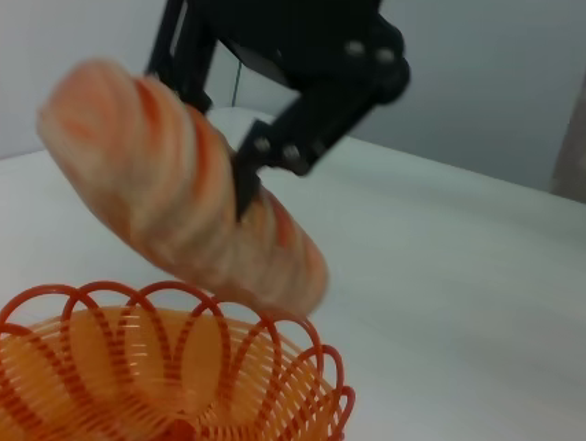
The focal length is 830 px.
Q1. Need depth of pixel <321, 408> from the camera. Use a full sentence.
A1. Pixel <321, 408> appears at a camera distance of 29.9 cm.

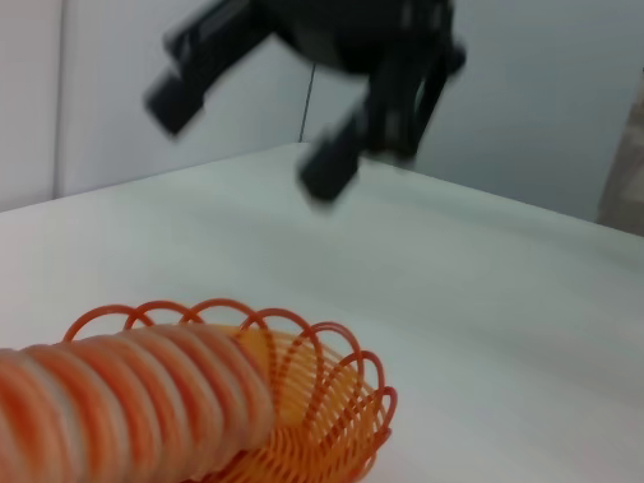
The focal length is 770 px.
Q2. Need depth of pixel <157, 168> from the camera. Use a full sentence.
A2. Pixel <157, 168> appears at a camera distance of 68.4 cm.

